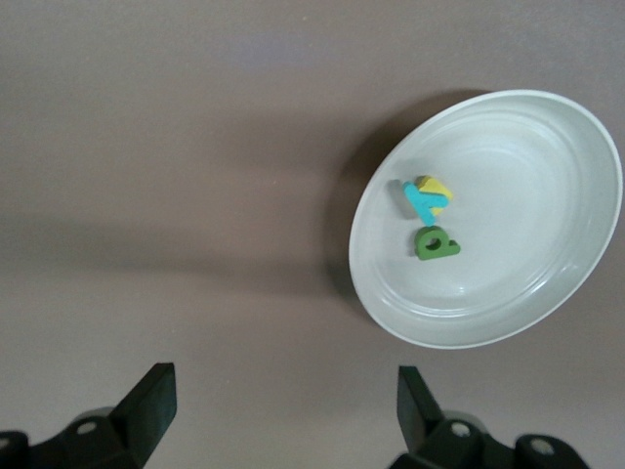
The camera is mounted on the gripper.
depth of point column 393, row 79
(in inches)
The depth is 9.2 inches.
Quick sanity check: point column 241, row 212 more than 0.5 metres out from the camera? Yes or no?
no
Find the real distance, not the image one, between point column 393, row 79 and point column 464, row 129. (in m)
My estimate is 0.058 metres.
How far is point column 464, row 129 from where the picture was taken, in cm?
About 24.7 centimetres.
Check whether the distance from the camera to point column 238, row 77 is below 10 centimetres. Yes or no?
no
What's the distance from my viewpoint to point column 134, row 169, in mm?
Around 238 millimetres.
